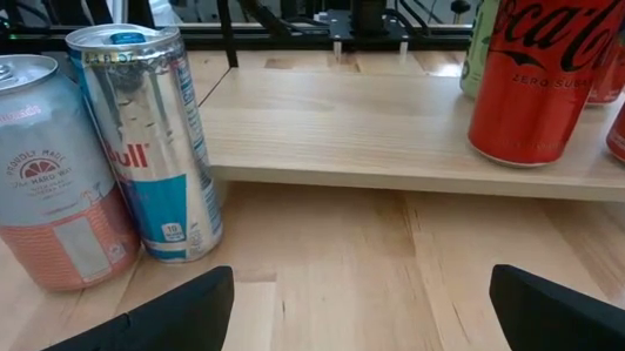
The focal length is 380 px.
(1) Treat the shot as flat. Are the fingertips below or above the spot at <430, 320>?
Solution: The fingertips appear above the spot at <430, 320> in the shot.
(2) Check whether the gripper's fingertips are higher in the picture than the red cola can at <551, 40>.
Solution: No.
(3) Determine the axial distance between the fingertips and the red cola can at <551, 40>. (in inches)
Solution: Around 5.1 in to go.
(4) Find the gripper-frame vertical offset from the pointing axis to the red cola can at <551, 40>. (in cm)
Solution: It's 7.2 cm up.
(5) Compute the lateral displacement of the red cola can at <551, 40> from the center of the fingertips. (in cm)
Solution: Approximately 10.8 cm to the right.
